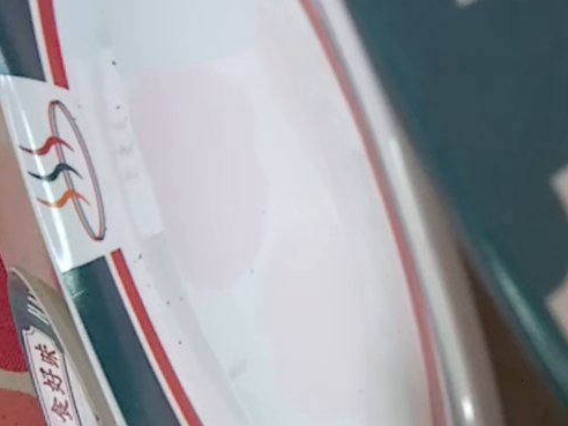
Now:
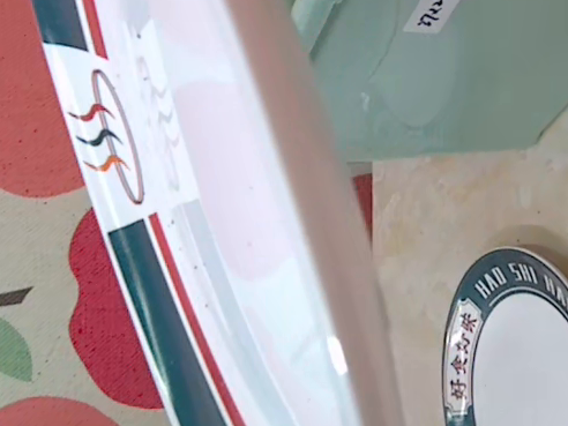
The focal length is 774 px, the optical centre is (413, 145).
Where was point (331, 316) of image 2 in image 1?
moved
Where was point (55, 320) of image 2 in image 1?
out of view
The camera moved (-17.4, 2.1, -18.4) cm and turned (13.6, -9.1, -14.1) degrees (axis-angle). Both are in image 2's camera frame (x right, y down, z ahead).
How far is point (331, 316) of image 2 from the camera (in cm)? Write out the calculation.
In image 1: it moved, so can't triangulate
Estimated depth ≈ 6.9 cm
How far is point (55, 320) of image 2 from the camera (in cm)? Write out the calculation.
In image 1: out of view, so can't triangulate
Estimated depth ≈ 63.8 cm
